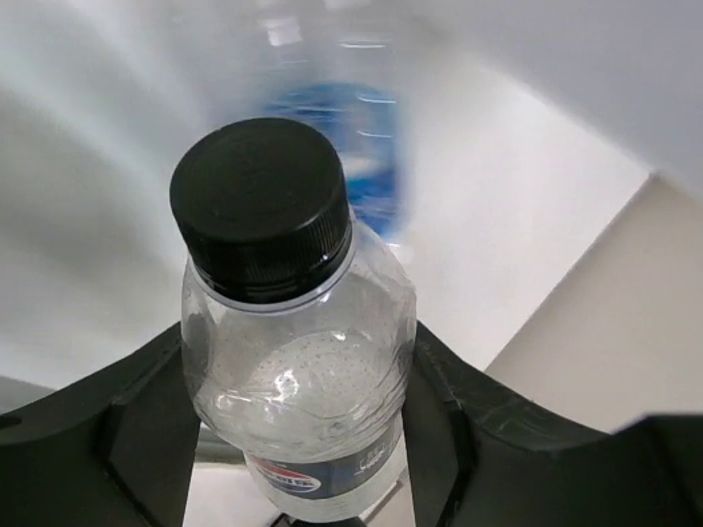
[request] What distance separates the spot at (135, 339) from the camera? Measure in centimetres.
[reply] about 23.9 centimeters
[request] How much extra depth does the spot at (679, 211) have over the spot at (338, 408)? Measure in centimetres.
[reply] about 81.8 centimeters
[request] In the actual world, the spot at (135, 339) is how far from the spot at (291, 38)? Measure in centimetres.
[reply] about 15.0 centimeters
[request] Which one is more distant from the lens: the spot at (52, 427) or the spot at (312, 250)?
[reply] the spot at (312, 250)
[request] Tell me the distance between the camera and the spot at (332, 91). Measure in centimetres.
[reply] about 23.4 centimeters
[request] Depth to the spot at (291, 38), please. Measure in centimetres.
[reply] about 20.4 centimeters
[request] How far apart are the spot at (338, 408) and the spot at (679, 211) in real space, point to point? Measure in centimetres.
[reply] about 100.4 centimeters
